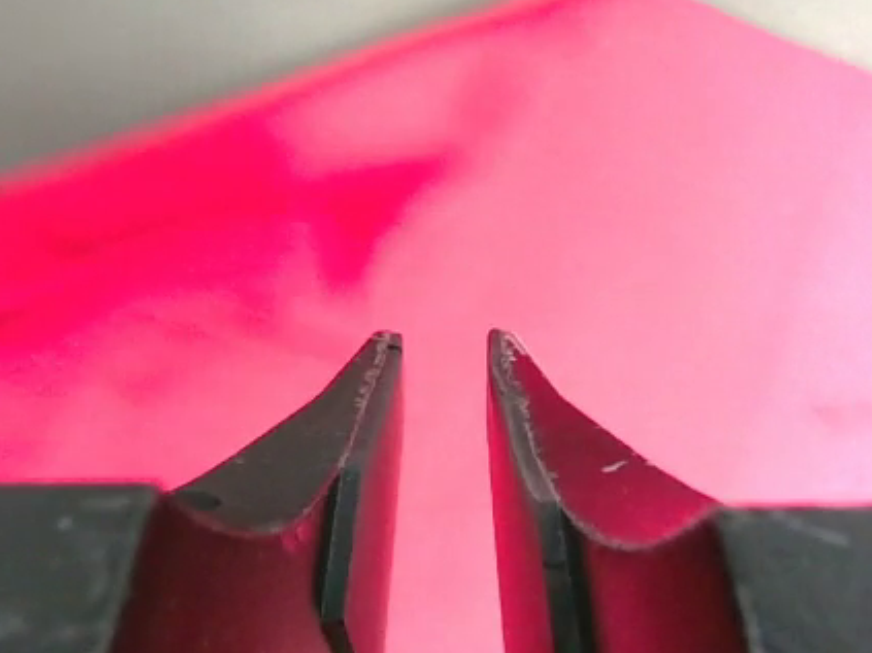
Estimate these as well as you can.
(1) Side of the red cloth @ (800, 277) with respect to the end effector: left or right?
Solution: right
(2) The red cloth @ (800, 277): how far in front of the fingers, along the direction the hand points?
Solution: 9.1 centimetres
